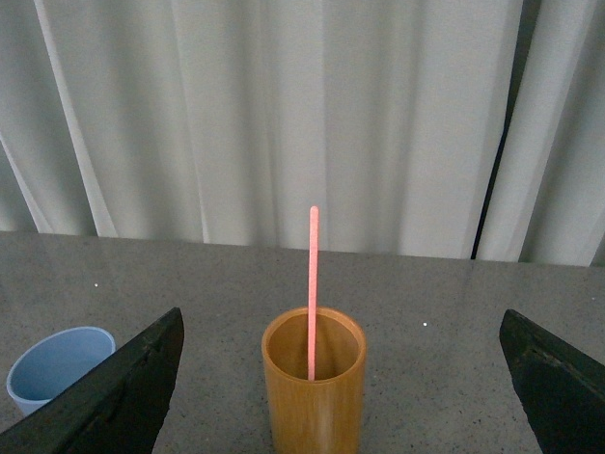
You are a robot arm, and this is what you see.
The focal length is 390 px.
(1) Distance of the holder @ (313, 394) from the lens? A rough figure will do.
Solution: 26cm
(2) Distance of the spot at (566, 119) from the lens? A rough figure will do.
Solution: 52cm
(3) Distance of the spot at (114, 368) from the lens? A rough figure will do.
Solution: 7cm
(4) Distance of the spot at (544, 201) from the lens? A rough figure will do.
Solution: 58cm
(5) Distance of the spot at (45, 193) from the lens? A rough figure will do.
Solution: 67cm
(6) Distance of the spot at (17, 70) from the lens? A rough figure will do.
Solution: 58cm
